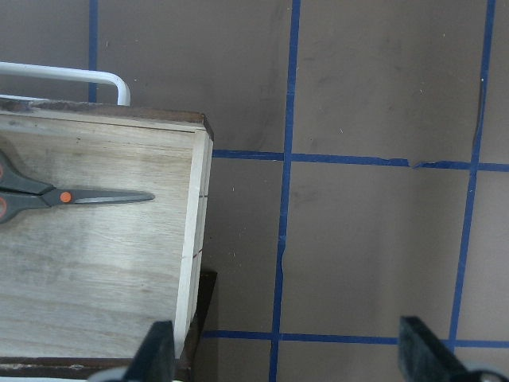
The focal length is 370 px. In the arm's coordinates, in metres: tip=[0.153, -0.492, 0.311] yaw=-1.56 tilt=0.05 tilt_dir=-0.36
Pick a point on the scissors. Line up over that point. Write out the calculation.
Scissors: at (21, 192)
Where the gripper would land: (263, 223)
Offset right in the image ≈ -0.230 m
Offset up in the image ≈ 0.051 m
Image right, in the arm's axes = (cos(yaw), sin(yaw)) = (cos(-1.56), sin(-1.56)) = (0.011, -1.000)
Image up, in the arm's axes = (-sin(yaw), cos(yaw)) = (1.000, 0.011)
Move = offset right × image right + offset up × image up = -0.230 × (0.011, -1.000) + 0.051 × (1.000, 0.011) = (0.048, 0.231) m
New position = tip + move = (0.153, -0.492) + (0.048, 0.231) = (0.201, -0.261) m
Length of the move = √(0.048² + 0.231²) = 0.236 m
Lined up to begin with (within 0.02 m)? 0.236 ≥ 0.02, so no
